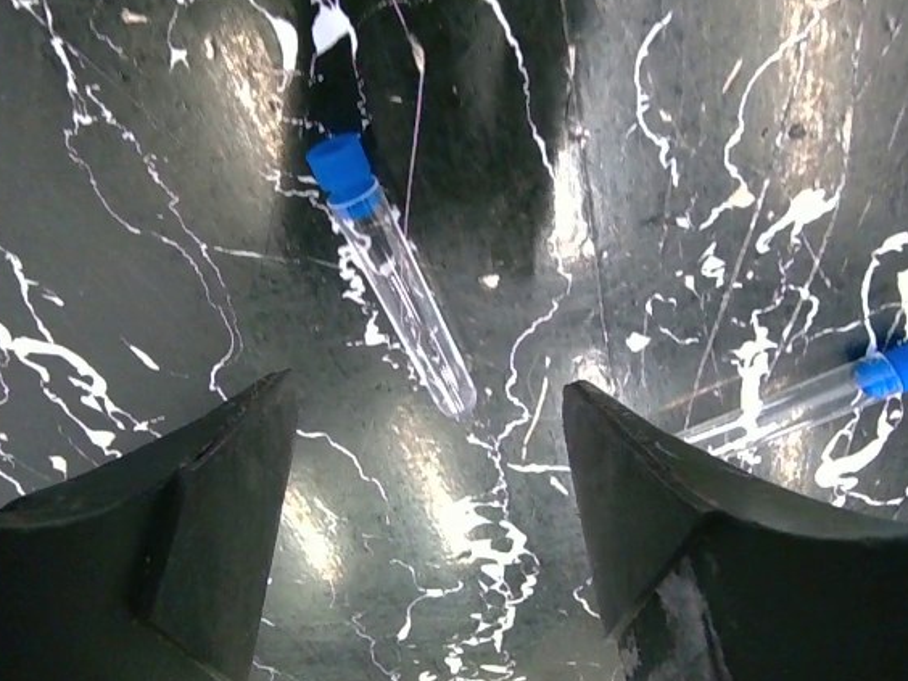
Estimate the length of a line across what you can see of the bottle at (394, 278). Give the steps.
Actual size: about 1.3 cm
Edges: (373, 289), (418, 268)
Size in pixels = sqrt((418 - 373)^2 + (289 - 268)^2) = 50 px
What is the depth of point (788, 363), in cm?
18.9
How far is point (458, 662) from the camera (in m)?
0.29
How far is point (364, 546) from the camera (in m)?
0.23
